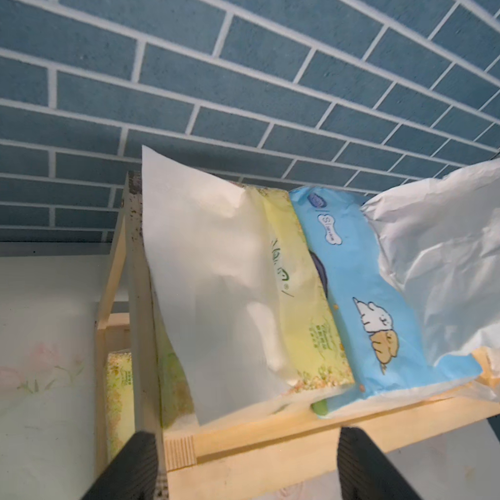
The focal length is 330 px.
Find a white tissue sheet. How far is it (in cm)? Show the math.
Pixel: (470, 253)
Endpoints: (444, 177), (495, 347)
Span in the image = sqrt((495 - 444)**2 + (347 - 177)**2) = 177 px
Actual span ~ 11.4 cm
Distance from the camera = focal length * actual span / span in the image = 330 * 11.4 / 177 = 21.3 cm
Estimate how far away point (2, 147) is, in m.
0.297
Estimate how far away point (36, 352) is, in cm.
33.6
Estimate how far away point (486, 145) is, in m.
0.564
